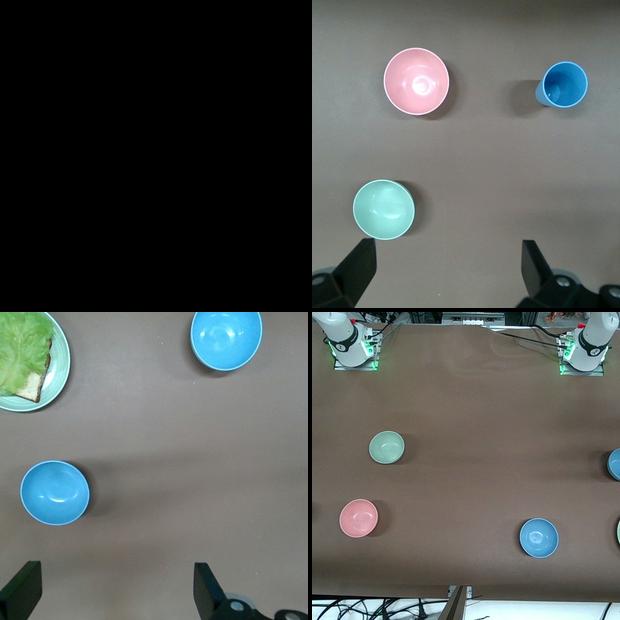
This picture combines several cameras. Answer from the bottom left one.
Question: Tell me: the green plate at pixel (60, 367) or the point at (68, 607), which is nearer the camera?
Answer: the green plate at pixel (60, 367)

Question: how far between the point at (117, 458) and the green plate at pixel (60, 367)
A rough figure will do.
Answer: 21 centimeters

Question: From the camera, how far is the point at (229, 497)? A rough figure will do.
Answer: 60 centimeters

